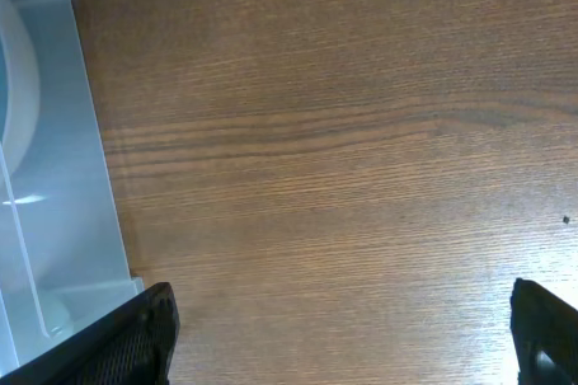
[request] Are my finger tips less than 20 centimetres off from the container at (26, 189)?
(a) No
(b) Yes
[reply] (a)
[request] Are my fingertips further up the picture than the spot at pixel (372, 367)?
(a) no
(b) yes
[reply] (b)
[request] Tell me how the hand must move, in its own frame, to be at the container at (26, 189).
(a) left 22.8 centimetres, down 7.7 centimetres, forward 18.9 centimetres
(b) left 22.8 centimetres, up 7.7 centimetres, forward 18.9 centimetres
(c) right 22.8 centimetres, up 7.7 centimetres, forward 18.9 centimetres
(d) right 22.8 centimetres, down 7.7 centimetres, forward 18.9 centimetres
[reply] (a)
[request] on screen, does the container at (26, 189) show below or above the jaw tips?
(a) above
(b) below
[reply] (a)
